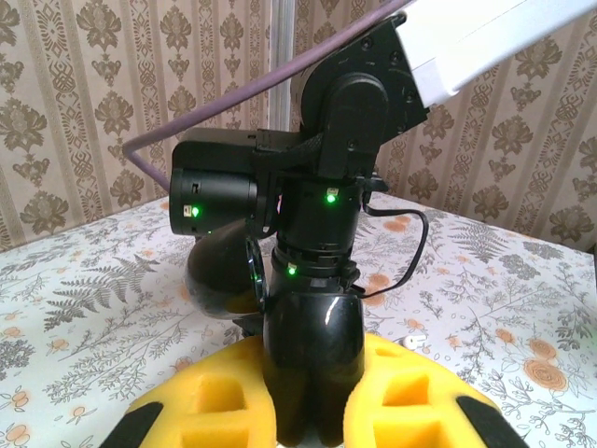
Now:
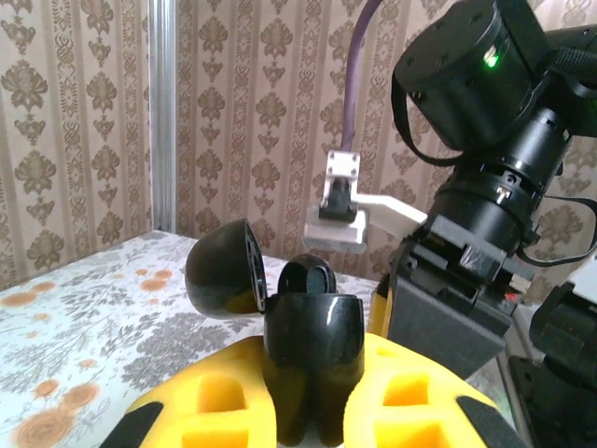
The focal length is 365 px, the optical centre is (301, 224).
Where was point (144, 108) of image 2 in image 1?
[265, 47]
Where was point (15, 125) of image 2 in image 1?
[168, 64]
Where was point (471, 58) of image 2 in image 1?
moved
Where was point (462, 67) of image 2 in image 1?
moved
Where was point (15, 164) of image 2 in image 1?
[168, 97]
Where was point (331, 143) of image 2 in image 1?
hidden
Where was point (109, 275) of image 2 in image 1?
hidden
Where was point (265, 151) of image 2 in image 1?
hidden
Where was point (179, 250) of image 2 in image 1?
hidden
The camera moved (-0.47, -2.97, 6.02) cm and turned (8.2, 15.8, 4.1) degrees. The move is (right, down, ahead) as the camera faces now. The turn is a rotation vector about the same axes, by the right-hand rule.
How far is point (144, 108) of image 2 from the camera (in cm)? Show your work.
In image 1: (265, 47)
Lens distortion: small
Without the rotation = (265, 47) rotated by (-8.2, -15.8, -4.1) degrees = (152, 105)
Shift in x = 152 - 144 = 8 px, too small to triangulate
Estimated depth ≈ 78.6 cm
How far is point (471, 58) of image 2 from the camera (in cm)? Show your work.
In image 1: it moved, so can't triangulate
Estimated depth ≈ 17.4 cm
